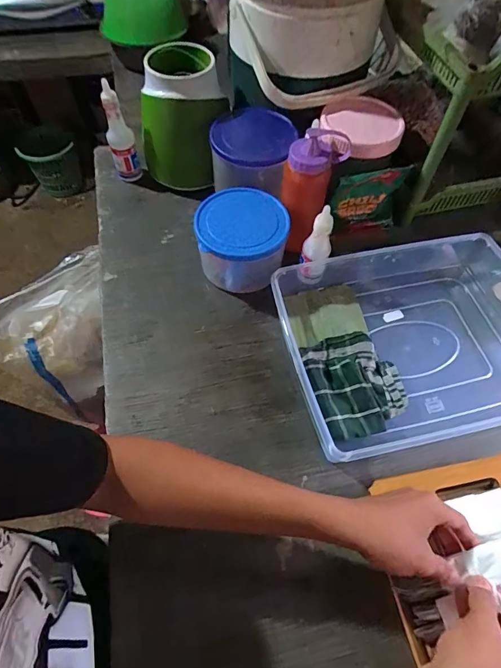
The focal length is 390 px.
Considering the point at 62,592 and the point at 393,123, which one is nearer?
the point at 62,592

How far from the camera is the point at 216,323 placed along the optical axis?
60.5 centimetres

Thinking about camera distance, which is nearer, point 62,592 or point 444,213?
point 62,592

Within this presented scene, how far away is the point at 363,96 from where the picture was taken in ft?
2.079

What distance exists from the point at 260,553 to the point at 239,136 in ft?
1.938

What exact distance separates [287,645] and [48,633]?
234 millimetres

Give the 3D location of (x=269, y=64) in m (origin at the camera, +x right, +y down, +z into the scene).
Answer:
(0.027, -0.398, 0.577)

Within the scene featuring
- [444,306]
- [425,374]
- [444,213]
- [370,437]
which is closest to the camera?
[370,437]

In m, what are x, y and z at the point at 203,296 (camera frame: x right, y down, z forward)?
(-0.076, -0.061, 0.628)

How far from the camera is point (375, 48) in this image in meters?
0.614

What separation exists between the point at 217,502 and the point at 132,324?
0.331 meters

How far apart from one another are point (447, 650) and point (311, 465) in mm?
219

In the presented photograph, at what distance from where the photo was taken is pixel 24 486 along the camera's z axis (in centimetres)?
32.7

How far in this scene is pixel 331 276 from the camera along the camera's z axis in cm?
63.5

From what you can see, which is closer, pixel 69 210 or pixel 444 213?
pixel 444 213

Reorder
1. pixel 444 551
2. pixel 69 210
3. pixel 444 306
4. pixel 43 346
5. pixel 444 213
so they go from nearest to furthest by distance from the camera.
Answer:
pixel 444 551 → pixel 444 306 → pixel 444 213 → pixel 43 346 → pixel 69 210

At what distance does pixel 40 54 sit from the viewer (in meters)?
1.393

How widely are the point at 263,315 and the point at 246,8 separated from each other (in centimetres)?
44.2

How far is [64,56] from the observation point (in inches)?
56.63

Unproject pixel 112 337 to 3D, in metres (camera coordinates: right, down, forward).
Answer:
(-0.205, 0.005, 0.583)

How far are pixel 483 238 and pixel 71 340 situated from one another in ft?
3.081

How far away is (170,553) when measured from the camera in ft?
1.503

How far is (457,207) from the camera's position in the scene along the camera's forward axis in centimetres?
71.0
